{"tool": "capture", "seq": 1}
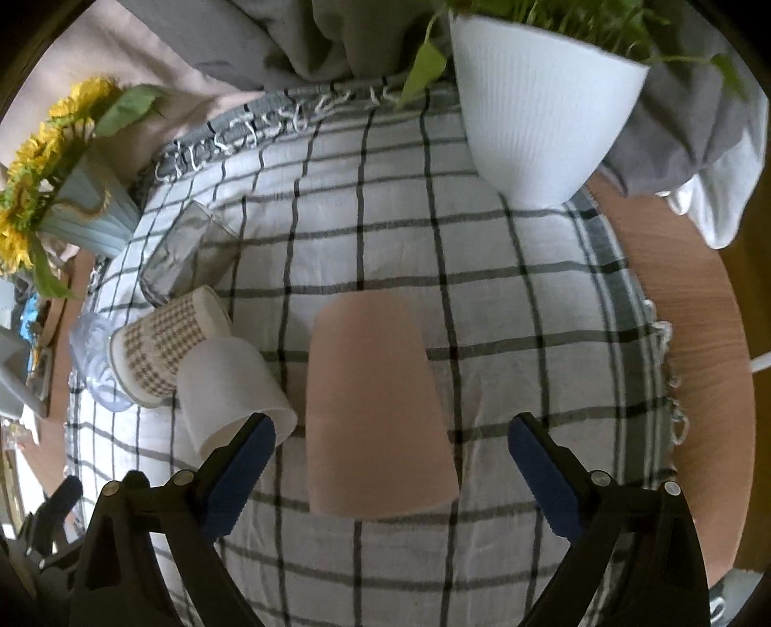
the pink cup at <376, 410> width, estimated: 64 mm
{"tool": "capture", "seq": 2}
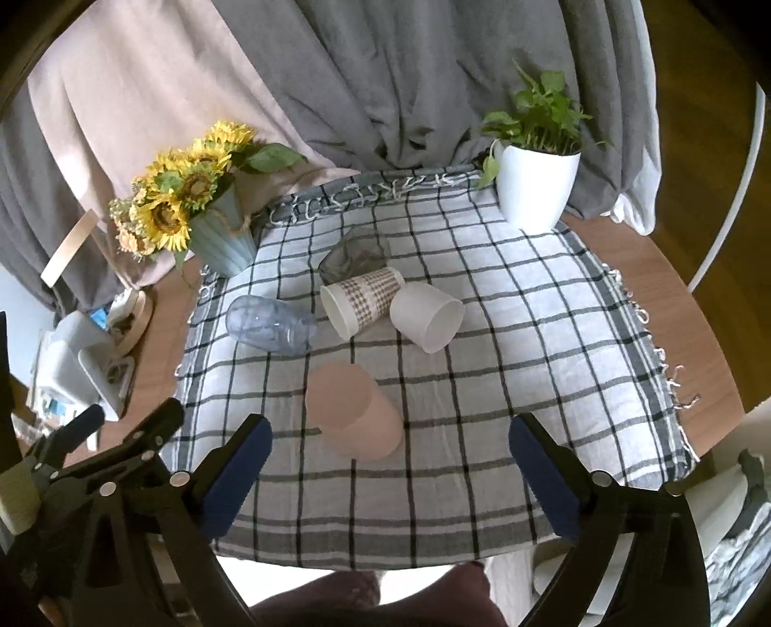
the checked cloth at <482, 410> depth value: 301 mm
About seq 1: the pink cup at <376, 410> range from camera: 121 mm
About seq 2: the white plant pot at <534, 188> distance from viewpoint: 365 mm
